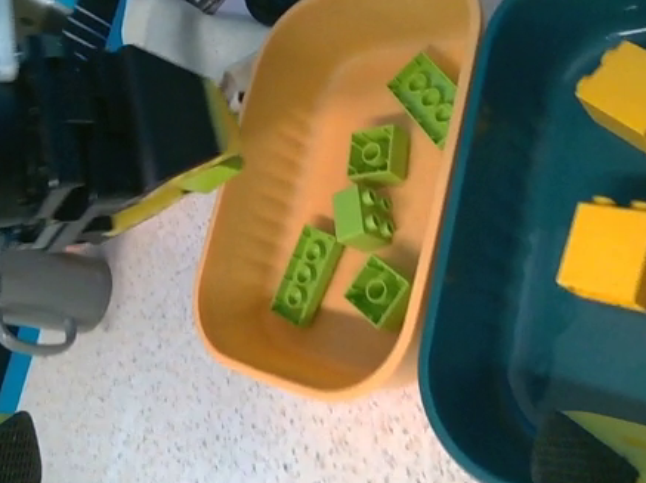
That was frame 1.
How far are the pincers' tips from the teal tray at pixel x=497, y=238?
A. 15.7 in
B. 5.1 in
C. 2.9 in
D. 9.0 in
D
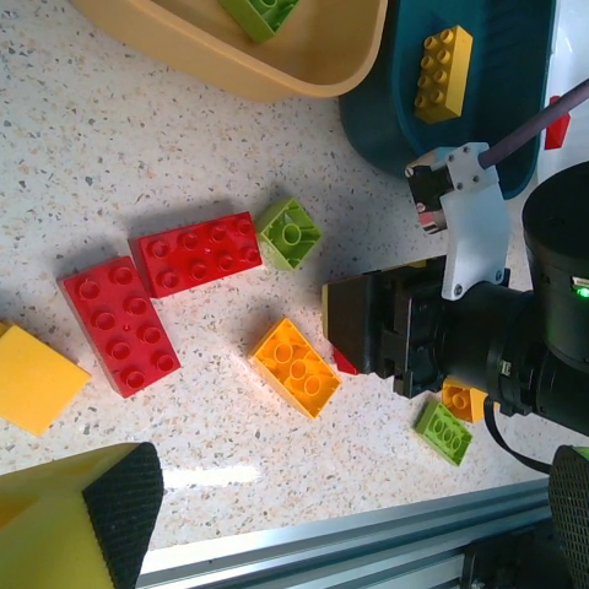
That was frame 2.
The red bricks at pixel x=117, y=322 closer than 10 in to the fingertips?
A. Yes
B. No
A
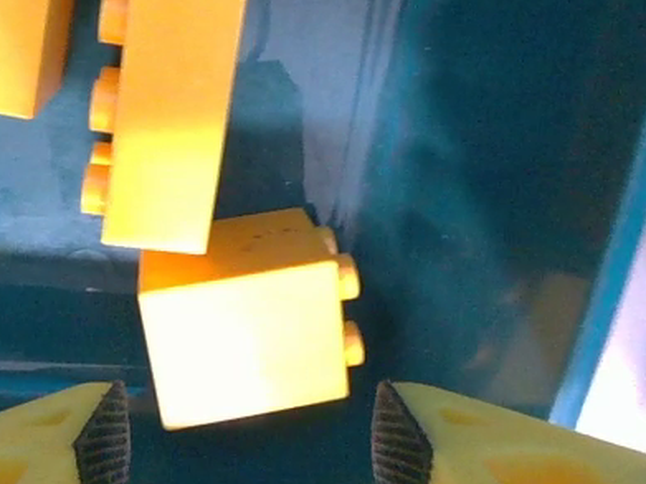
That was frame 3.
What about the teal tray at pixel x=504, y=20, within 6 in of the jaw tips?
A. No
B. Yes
B
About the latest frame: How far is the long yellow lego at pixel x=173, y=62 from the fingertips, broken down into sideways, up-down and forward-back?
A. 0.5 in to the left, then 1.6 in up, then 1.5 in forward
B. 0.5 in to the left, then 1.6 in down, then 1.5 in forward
A
